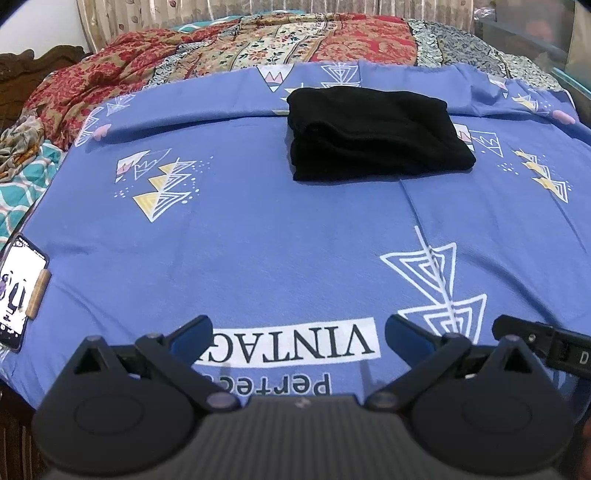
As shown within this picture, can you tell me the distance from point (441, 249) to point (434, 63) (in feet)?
1.859

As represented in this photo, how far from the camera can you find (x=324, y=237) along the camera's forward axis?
280 mm

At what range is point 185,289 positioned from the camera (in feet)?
0.822

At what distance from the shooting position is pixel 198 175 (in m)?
0.369

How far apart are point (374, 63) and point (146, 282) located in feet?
1.908

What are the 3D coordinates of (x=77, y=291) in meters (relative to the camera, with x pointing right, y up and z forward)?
(-0.276, -0.046, 0.251)

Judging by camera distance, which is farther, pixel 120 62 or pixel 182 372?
pixel 120 62

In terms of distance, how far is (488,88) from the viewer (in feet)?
1.468

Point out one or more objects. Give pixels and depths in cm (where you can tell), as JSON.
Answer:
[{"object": "lit phone", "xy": [17, 292]}, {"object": "patterned red quilt", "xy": [258, 40], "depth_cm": 54.9}, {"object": "blue bedsheet", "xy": [258, 240], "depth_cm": 28.4}, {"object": "black pants", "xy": [377, 138], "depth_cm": 29.2}]

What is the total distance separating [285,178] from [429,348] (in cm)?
29.4

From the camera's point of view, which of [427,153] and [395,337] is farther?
[427,153]

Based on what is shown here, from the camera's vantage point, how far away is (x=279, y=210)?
31.1 cm

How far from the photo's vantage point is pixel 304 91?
12.77 inches

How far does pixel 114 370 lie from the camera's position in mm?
64

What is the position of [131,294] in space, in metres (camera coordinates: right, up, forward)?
(-0.180, -0.043, 0.246)

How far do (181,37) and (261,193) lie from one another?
1.010 m

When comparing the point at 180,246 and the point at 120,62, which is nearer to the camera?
the point at 180,246

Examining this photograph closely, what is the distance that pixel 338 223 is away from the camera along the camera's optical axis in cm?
29.2
